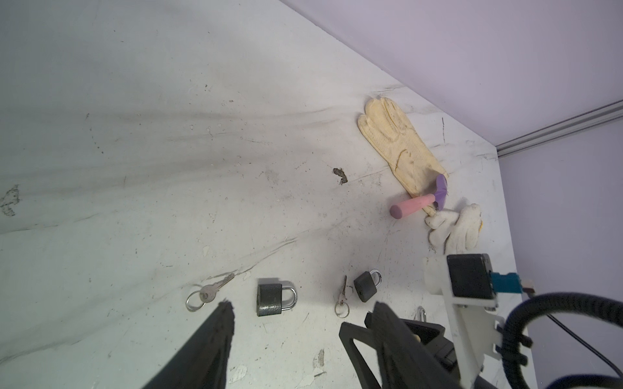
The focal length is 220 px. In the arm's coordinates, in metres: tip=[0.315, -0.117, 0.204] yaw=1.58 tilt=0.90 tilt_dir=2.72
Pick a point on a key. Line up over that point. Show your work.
Key: at (208, 290)
Going straight down, the gripper lands at: (227, 289)
Offset right in the image: about -0.020 m
Offset up in the image: about -0.001 m
Image right, in the arm's axes = (cos(yaw), sin(yaw)) = (cos(1.58), sin(1.58)) = (-0.009, 1.000)
Image up, in the arm's axes = (-sin(yaw), cos(yaw)) = (-1.000, -0.009)
Move = offset right * image right + offset up * image up = -0.020 * (-0.009, 1.000) + (-0.001) * (-1.000, -0.009) = (0.001, -0.020) m
Target = tip + move = (0.315, -0.117) + (0.001, -0.020) = (0.316, -0.137) m
Length of the move = sqrt(0.001^2 + (-0.020)^2) = 0.02002 m
Lined up to begin with (within 0.02 m)? 0.02002 >= 0.02, so no
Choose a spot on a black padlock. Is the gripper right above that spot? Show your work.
Black padlock: at (269, 290)
Going straight down, the gripper lands at: (227, 289)
Offset right in the image: about 0.046 m
Offset up in the image: about -0.002 m
Image right, in the arm's axes = (cos(yaw), sin(yaw)) = (cos(1.58), sin(1.58)) = (-0.009, 1.000)
Image up, in the arm's axes = (-sin(yaw), cos(yaw)) = (-1.000, -0.009)
Move = offset right * image right + offset up * image up = 0.046 * (-0.009, 1.000) + (-0.002) * (-1.000, -0.009) = (0.002, 0.046) m
Target = tip + move = (0.315, -0.117) + (0.002, 0.046) = (0.317, -0.071) m
Length of the move = sqrt(0.002^2 + 0.046^2) = 0.046 m
Lined up (within 0.02 m)? 0.046 >= 0.02, so no
